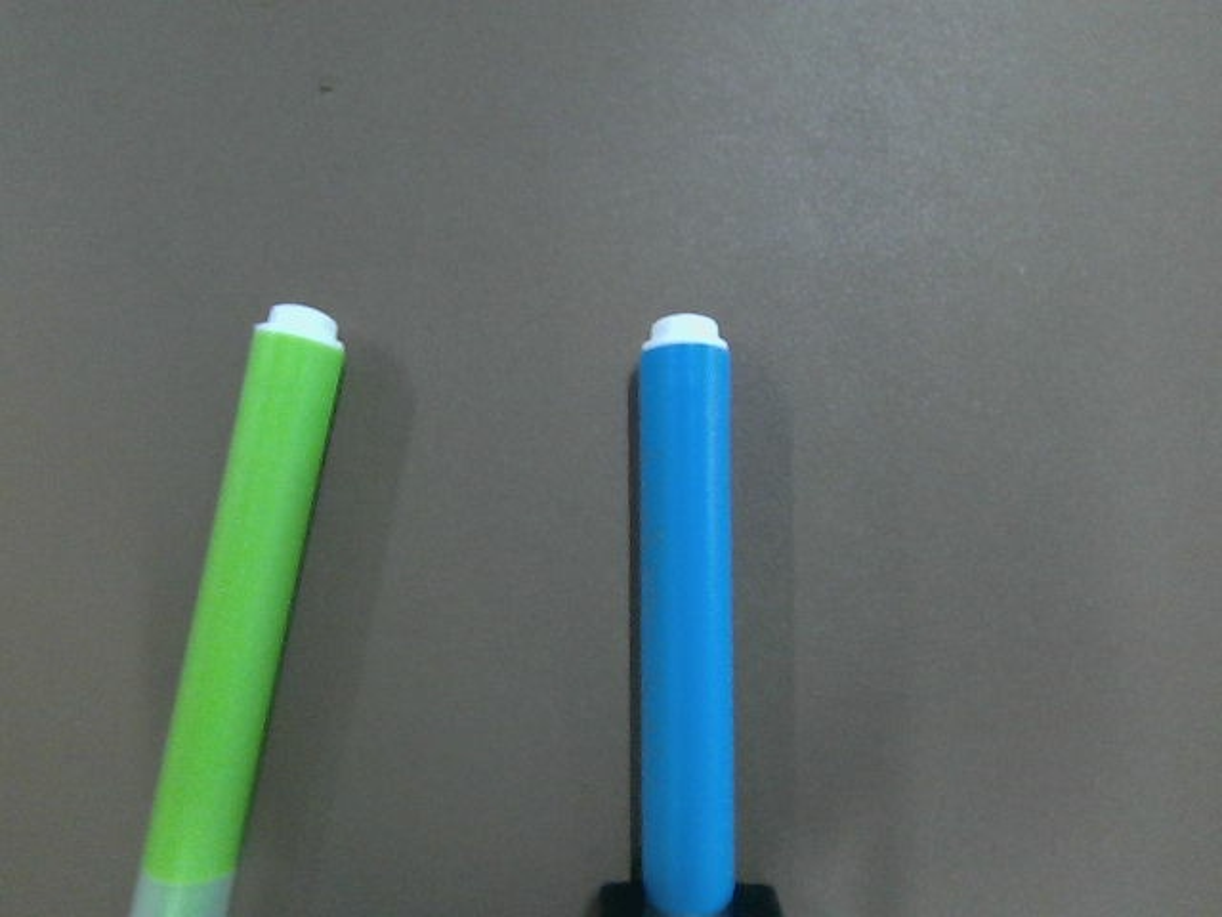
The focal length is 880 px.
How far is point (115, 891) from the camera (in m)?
0.156
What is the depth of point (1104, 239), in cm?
16.3
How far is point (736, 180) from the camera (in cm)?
16.6
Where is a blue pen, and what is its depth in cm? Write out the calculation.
Position in the image: (684, 362)
Opposite edges: (642, 616), (730, 615)
Span in the image = sqrt((730 - 642)^2 + (616 - 615)^2) = 88 px
Physical span: about 1.5 cm
Depth = focal length * physical span / span in the image = 880 * 1.5 / 88 = 15.0 cm
